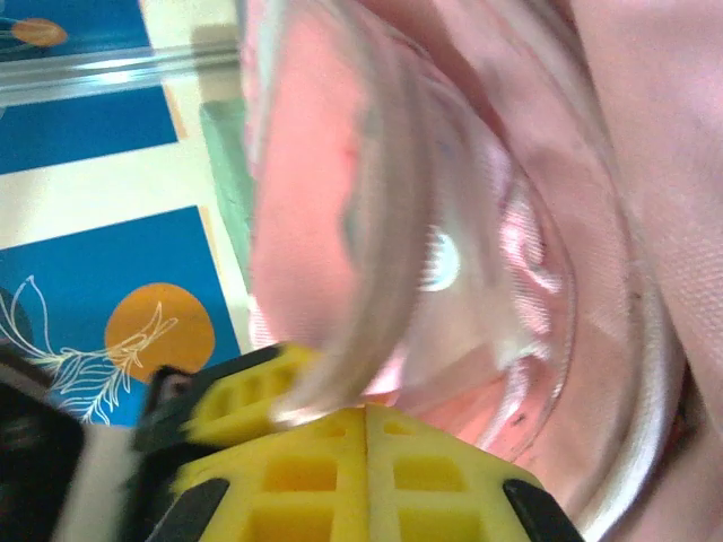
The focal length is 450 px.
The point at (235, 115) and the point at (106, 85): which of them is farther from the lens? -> the point at (106, 85)
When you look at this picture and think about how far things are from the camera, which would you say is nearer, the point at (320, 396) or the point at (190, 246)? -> the point at (320, 396)
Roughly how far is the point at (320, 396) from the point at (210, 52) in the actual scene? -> roughly 30 in
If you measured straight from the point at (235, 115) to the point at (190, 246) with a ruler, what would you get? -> roughly 10 in
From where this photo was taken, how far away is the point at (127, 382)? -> roughly 27 in
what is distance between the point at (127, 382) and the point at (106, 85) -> roughly 18 in
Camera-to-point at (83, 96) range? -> roughly 27 in
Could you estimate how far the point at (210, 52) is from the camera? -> roughly 29 in
